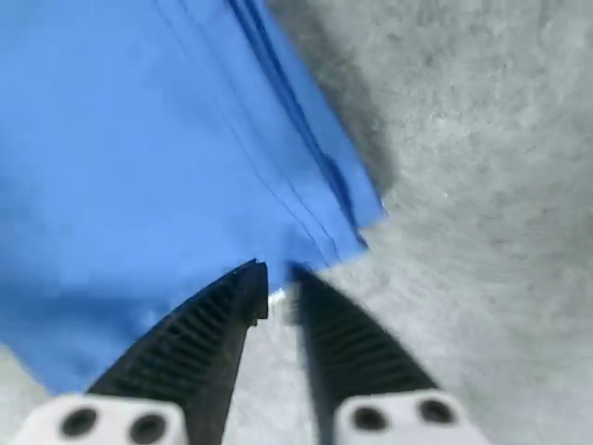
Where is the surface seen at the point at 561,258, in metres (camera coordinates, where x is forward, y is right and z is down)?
(0.177, 0.113, 0.017)

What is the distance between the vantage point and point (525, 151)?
0.515ft

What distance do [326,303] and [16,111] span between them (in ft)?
0.463

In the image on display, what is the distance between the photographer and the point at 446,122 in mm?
154

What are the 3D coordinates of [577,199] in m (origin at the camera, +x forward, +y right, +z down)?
(0.164, 0.111, -0.007)

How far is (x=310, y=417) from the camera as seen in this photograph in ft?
0.780

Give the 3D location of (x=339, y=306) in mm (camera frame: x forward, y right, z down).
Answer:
(110, 13, 23)

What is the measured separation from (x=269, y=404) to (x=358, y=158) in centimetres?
15.2

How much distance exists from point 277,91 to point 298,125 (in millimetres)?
14

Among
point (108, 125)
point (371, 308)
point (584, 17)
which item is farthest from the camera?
point (371, 308)

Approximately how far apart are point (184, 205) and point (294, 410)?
136 mm

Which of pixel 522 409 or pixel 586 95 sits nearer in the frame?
pixel 586 95

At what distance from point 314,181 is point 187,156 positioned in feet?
0.167

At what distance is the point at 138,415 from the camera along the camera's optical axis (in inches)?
2.88

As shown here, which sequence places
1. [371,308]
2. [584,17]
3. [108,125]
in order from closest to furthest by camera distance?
[584,17]
[108,125]
[371,308]

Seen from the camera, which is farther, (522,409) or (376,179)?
(522,409)

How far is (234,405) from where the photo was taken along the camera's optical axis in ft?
0.779

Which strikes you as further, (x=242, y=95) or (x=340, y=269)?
(x=340, y=269)

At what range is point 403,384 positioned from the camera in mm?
85

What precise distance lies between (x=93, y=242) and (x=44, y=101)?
0.062 metres

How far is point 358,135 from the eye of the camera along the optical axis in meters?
0.159

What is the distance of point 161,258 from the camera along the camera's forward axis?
0.189 meters

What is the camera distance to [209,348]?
0.095 metres
